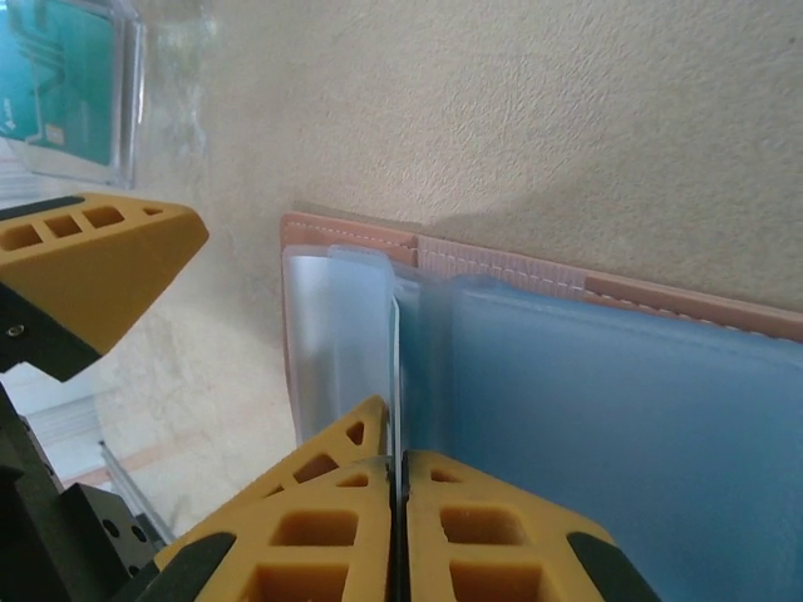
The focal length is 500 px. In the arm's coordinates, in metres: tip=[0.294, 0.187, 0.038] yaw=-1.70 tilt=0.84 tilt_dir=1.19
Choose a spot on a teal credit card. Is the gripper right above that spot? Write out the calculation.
Teal credit card: at (57, 44)
Where the gripper would land: (491, 425)
Gap right in the picture ~ -0.239 m
Gap up in the picture ~ 0.111 m
Picture right, in the arm's axes = (cos(yaw), sin(yaw)) = (cos(-1.70), sin(-1.70)) = (-0.129, -0.992)
Picture up, in the arm's axes = (-sin(yaw), cos(yaw)) = (0.992, -0.129)
Move = gap right * picture right + gap up * picture up = -0.239 * (-0.129, -0.992) + 0.111 * (0.992, -0.129) = (0.141, 0.223) m
Target = tip + move = (0.294, 0.187) + (0.141, 0.223) = (0.435, 0.410) m
Distance to move = sqrt(0.141**2 + 0.223**2) = 0.264 m
Lined up (within 0.02 m)? 0.264 >= 0.02, so no
